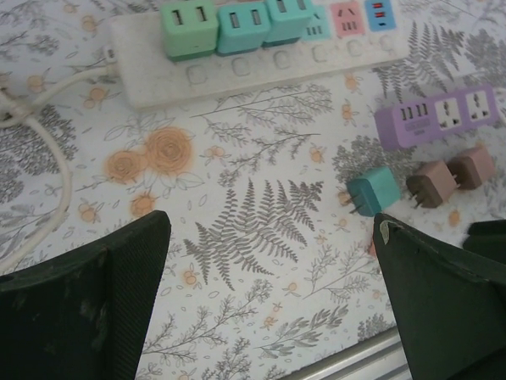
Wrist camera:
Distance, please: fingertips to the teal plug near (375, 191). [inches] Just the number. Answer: 9.2
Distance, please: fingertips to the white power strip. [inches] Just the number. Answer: 7.5
